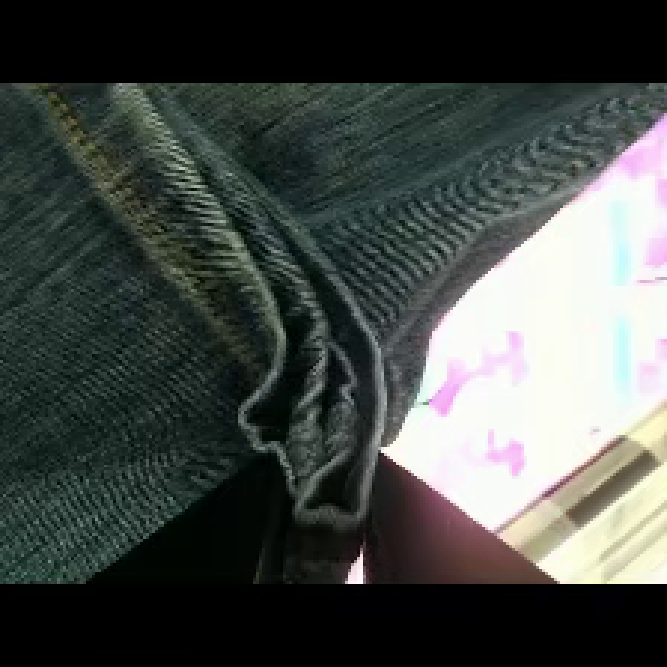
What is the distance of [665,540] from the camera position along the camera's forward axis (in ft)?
1.339

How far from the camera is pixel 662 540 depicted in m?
0.407
